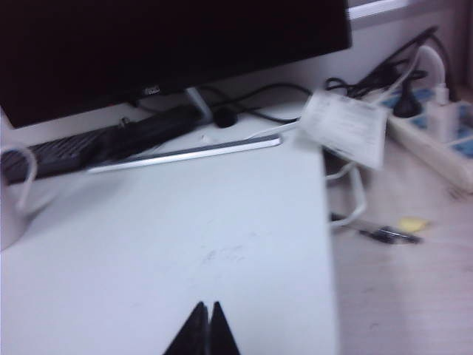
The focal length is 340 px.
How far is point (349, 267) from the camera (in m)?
0.317
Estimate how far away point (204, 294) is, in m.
0.250
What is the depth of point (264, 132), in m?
0.484
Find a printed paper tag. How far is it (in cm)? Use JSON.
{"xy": [347, 125], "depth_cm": 44.1}
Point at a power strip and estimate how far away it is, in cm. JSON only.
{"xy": [451, 159], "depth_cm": 36.7}
